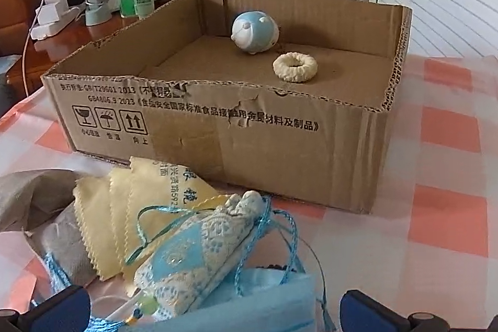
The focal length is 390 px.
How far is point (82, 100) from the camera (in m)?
0.265
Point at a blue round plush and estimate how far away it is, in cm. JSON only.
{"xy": [254, 29], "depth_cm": 36.3}
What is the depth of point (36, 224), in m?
0.246
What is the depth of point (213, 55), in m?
0.403
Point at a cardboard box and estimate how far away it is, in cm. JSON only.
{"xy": [167, 88], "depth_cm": 22.7}
